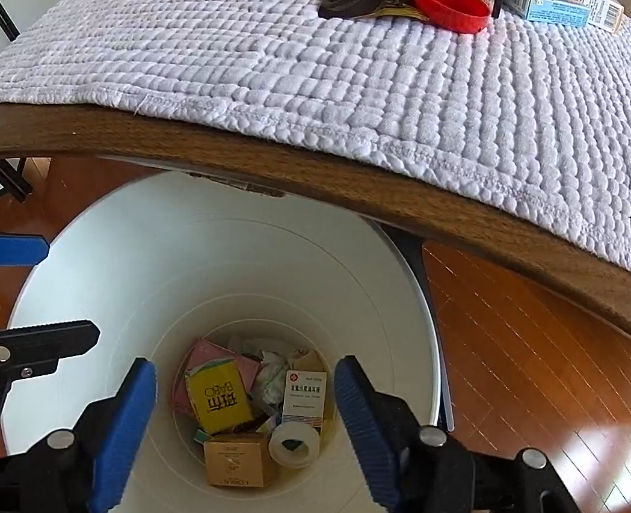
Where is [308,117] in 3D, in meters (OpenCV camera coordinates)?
(-0.001, -0.056, 0.143)

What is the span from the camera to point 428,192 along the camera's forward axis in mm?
130

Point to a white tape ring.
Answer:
[294,443]

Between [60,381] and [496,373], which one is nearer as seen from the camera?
[60,381]

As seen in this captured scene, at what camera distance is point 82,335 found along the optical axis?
0.13 meters

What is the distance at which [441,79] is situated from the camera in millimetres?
155

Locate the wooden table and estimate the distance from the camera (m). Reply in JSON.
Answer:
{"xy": [386, 191], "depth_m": 0.131}

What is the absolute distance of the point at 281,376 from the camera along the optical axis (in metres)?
0.38

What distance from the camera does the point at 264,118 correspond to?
0.14m

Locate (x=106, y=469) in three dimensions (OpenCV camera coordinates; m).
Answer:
(-0.044, 0.047, 0.062)

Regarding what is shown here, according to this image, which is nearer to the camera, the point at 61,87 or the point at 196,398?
the point at 61,87

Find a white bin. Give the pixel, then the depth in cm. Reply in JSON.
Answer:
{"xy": [204, 245], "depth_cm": 28.8}

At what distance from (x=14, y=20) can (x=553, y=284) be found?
81.53 inches

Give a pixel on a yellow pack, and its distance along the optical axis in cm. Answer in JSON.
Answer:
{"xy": [219, 401], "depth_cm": 35.1}

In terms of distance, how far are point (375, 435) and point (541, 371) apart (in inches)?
42.34

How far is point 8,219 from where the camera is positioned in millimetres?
1145

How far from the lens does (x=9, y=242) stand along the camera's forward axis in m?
0.14

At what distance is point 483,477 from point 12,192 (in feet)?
5.64

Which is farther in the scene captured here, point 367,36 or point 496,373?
point 496,373

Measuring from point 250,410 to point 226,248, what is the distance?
182mm

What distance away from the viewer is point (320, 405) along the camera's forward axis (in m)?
0.35
